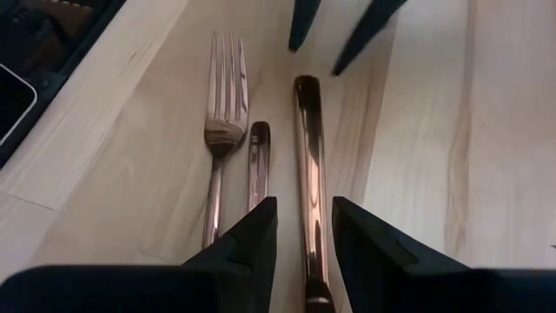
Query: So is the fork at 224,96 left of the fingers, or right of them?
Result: left
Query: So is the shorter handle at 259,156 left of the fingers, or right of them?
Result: left
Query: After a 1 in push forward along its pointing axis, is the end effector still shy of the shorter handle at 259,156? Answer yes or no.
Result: Yes
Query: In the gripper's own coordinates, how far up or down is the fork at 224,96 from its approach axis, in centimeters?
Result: up: 3.2
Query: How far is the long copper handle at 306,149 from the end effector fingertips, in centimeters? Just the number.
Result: 4.2
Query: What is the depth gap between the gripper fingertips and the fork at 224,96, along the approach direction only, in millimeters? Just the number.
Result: 67
